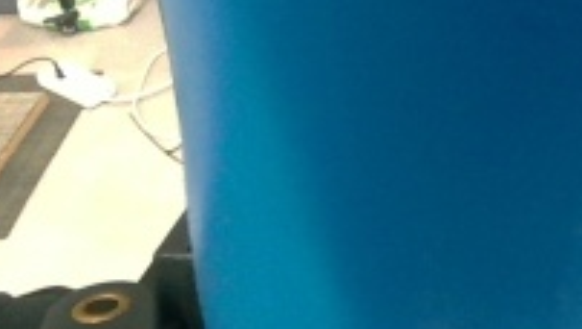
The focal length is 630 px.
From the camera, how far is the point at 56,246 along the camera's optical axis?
138.7cm

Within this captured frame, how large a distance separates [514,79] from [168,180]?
59.50 inches

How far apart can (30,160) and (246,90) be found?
5.622 feet

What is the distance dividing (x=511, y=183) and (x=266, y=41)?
2.0cm

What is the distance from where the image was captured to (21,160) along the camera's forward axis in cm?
164.7

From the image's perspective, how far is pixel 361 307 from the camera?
0.053 metres

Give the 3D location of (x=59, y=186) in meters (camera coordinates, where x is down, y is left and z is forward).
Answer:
(0.049, 0.530, 1.549)

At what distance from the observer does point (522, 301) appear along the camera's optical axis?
0.159 feet

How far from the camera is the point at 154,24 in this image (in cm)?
222.2

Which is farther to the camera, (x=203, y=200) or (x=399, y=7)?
(x=203, y=200)

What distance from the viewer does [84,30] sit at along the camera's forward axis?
223.1 cm

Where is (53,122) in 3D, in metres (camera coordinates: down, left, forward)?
(-0.112, 0.621, 1.769)

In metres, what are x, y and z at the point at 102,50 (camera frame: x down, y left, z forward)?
(-0.364, 0.589, 2.093)

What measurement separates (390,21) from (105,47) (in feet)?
7.186

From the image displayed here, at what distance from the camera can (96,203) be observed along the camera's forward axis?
148.2cm

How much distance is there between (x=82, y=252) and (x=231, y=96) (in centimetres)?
139.3

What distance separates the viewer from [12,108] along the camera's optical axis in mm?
1841

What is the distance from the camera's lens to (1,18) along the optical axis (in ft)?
7.833

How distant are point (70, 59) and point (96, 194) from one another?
0.721 meters
